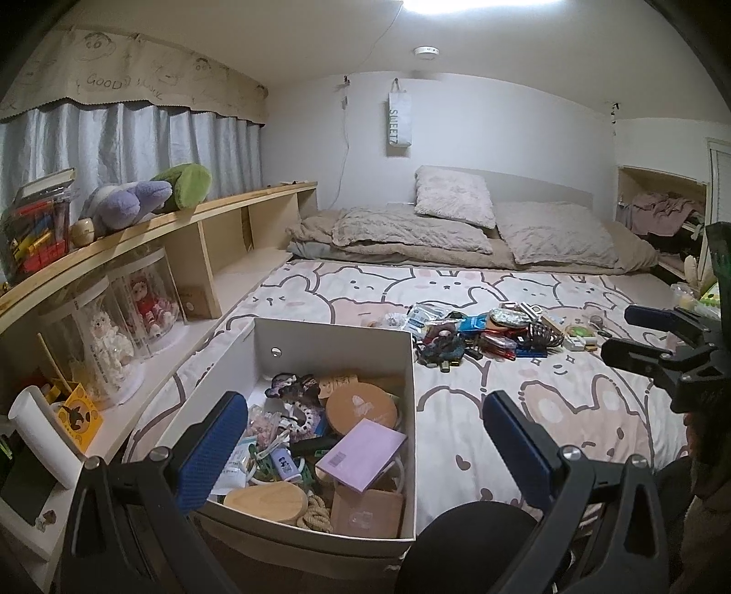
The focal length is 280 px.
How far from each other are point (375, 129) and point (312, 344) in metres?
1.30

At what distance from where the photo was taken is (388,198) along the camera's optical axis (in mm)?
1433

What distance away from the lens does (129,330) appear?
0.44m

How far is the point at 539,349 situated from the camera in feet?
1.84

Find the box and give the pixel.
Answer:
(409, 411)

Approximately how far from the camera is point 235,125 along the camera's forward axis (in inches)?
39.98

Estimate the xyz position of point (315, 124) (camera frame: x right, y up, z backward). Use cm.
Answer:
(-25.9, 103.1, -126.1)

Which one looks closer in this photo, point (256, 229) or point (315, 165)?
point (256, 229)

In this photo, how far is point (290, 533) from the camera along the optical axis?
6.76 inches

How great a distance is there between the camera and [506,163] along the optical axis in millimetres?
1243

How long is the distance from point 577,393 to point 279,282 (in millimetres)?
873

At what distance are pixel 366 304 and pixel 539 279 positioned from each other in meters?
0.71

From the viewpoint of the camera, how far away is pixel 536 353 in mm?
548

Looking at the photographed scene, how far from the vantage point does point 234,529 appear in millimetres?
206

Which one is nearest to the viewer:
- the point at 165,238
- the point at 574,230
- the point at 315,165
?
the point at 165,238

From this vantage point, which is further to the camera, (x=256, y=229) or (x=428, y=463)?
(x=256, y=229)

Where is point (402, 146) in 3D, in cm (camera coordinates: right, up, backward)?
(20.8, 88.0, -128.6)

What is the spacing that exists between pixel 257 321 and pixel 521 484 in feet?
1.45
